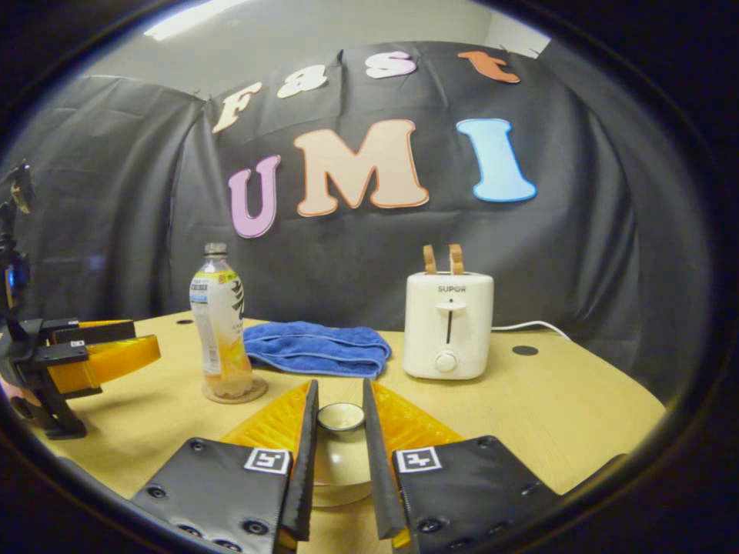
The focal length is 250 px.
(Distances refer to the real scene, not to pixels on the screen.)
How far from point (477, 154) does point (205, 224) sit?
1.107 metres

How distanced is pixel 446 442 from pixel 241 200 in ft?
3.403

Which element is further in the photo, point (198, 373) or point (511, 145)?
point (511, 145)

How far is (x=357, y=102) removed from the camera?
677 mm

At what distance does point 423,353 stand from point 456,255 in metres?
0.209

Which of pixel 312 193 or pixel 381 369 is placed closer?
pixel 381 369

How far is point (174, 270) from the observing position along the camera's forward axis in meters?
0.924

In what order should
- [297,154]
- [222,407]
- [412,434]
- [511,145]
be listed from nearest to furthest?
[412,434] → [222,407] → [511,145] → [297,154]

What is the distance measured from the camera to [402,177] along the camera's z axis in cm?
66.8

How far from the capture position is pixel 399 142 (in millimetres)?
654

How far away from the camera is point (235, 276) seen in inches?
10.92

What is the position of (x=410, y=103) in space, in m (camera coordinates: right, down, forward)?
(0.158, -0.659, 0.630)

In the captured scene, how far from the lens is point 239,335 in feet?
0.911

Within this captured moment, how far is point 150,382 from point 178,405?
4.34 inches

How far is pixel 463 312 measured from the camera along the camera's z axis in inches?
13.17

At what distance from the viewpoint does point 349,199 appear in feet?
2.348

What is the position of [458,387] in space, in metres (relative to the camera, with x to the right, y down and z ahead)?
(0.142, 0.191, 0.330)

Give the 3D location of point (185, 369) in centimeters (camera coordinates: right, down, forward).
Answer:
(-33.3, 19.4, 32.8)

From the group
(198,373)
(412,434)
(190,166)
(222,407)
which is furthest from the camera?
(190,166)

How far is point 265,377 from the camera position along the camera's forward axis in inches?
13.85

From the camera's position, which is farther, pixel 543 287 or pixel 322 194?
pixel 322 194

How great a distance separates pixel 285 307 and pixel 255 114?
101.7 cm

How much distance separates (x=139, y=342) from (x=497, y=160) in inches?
33.85
